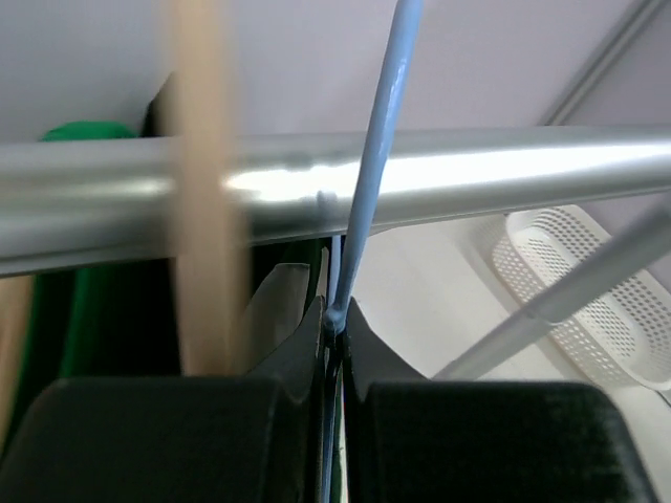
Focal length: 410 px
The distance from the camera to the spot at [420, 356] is 62 cm.
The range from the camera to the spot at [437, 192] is 13 cm.
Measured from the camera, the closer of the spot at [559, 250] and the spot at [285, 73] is the spot at [285, 73].
